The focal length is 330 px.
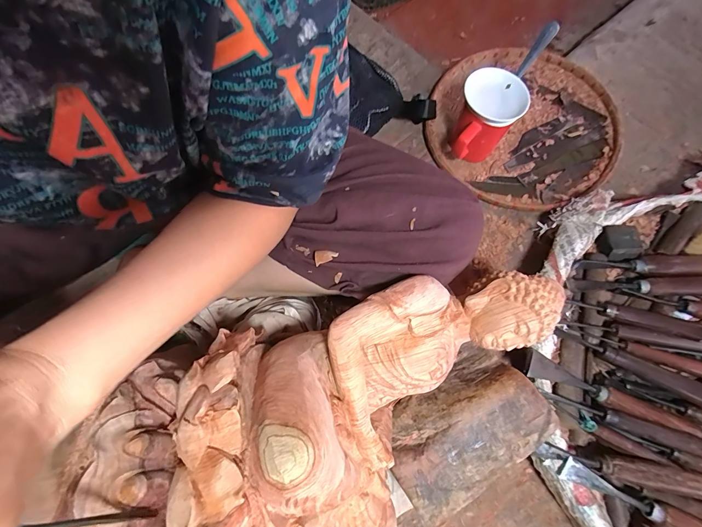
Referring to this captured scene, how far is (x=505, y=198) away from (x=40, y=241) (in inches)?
23.02

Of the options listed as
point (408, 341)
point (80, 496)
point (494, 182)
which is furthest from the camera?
point (494, 182)

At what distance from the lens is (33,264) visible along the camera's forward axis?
0.333 m

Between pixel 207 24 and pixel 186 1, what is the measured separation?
0.014m

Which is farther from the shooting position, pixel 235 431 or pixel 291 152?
pixel 291 152

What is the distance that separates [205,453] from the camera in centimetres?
18.6

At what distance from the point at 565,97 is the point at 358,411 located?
645mm

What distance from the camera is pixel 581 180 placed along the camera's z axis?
532 mm

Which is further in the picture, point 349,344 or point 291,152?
point 349,344

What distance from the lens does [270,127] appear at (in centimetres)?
21.9

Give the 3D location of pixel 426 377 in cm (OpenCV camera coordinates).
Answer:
(6.7, 10.0, 29.2)

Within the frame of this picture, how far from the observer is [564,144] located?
0.551 metres

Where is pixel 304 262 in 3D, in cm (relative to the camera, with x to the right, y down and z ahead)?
(-4.6, -0.1, 32.7)

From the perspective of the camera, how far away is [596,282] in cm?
41.1

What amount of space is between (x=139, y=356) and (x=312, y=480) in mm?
122

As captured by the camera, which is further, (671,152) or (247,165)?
(671,152)

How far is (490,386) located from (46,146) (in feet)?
1.298

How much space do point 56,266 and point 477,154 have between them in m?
0.610

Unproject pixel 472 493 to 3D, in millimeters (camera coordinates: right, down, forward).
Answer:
(115, 218, 312)

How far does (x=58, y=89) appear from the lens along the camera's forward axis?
167mm

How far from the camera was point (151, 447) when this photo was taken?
0.213m

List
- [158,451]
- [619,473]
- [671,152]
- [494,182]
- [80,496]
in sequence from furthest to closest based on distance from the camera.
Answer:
[671,152]
[494,182]
[619,473]
[158,451]
[80,496]

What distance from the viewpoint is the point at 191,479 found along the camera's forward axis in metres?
0.179
